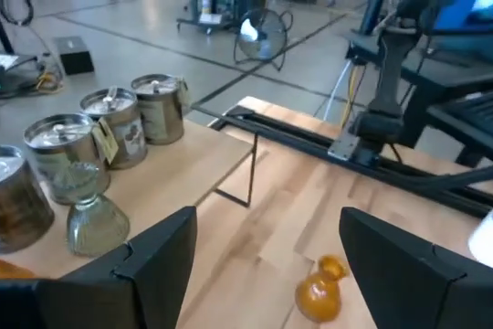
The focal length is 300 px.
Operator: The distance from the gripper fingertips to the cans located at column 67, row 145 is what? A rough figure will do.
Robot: 30 cm
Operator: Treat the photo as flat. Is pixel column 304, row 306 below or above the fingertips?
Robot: below
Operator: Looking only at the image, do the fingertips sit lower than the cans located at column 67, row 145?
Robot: yes
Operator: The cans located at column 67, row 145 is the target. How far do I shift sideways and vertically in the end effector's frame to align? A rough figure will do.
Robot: left: 21 cm; down: 3 cm
